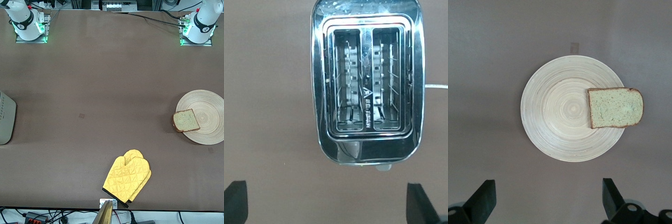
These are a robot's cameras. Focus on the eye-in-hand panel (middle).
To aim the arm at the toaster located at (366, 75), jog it 3.8 cm right and 5.7 cm up.
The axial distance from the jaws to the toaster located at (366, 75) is 21.2 cm.
